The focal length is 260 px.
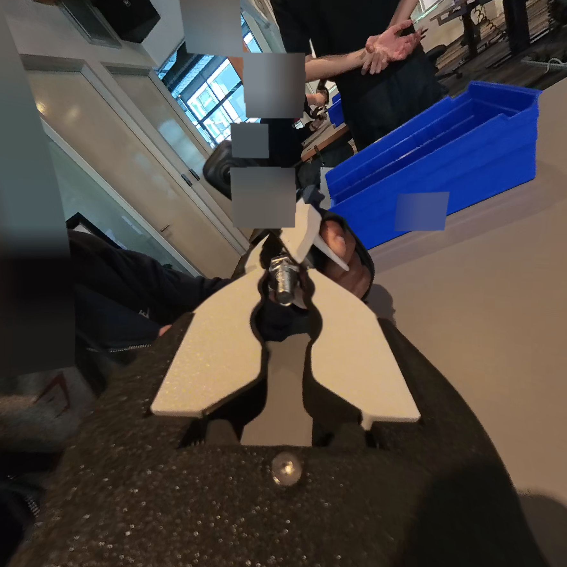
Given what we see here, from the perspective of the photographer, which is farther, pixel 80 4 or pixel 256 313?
pixel 80 4

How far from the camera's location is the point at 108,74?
2.64 m

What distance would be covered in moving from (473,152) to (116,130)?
324.8cm

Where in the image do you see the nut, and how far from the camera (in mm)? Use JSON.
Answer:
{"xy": [281, 265], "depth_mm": 143}

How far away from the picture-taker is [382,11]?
0.88m

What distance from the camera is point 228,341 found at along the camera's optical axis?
0.08 metres

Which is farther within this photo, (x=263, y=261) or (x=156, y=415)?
(x=263, y=261)

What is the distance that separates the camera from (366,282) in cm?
24.8

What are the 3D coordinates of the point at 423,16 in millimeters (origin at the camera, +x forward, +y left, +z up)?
(4301, -2281, 4364)

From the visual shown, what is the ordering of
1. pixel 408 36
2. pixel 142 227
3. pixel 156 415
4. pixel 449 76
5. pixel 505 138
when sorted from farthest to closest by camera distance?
1. pixel 449 76
2. pixel 142 227
3. pixel 408 36
4. pixel 505 138
5. pixel 156 415

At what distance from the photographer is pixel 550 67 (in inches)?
83.99

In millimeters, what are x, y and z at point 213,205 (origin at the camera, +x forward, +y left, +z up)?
(3306, 894, 982)

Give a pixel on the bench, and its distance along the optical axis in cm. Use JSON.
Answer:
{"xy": [476, 313], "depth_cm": 25.3}

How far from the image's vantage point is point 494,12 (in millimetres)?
3536

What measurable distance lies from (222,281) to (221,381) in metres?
0.43

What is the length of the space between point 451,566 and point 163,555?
1.74 inches

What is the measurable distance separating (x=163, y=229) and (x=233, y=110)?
3.55 meters

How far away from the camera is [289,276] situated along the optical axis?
0.14m

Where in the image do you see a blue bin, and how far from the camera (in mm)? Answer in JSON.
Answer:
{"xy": [443, 166], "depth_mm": 332}

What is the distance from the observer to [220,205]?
141.04 inches
